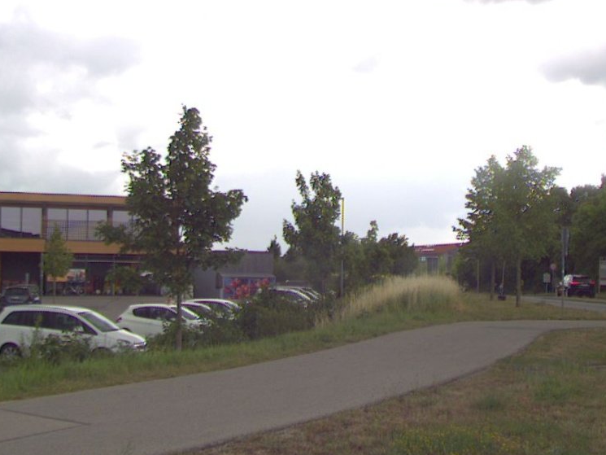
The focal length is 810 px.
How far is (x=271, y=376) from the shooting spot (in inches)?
394

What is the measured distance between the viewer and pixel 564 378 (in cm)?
932

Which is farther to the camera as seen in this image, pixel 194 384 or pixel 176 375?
pixel 176 375

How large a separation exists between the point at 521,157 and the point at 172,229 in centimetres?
1757

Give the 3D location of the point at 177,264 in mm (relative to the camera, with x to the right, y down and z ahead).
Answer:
(-2875, 829, 18517)

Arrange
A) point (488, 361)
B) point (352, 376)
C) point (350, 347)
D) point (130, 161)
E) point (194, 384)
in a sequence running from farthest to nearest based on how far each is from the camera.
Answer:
point (130, 161), point (350, 347), point (488, 361), point (352, 376), point (194, 384)

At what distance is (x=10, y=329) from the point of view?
22006 mm

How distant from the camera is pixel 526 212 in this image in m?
30.7

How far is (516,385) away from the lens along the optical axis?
9.09 meters

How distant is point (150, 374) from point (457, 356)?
468 centimetres

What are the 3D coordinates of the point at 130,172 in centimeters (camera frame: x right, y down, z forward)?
(-416, -129, 1956)

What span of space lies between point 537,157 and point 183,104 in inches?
676

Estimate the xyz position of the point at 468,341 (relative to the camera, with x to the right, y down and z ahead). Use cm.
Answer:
(305, 201, 1478)

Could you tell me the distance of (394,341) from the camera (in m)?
14.8

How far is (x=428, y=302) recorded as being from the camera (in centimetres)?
2518

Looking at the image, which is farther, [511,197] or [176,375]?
[511,197]

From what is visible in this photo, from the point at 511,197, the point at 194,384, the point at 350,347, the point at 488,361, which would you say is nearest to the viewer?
the point at 194,384

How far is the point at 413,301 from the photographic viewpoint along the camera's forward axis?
25.1 m

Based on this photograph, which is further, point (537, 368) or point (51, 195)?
point (51, 195)

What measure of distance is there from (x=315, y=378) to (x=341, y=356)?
2441mm

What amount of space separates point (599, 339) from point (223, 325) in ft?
30.7

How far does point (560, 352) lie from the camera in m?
12.8

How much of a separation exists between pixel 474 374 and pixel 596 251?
73.4 m
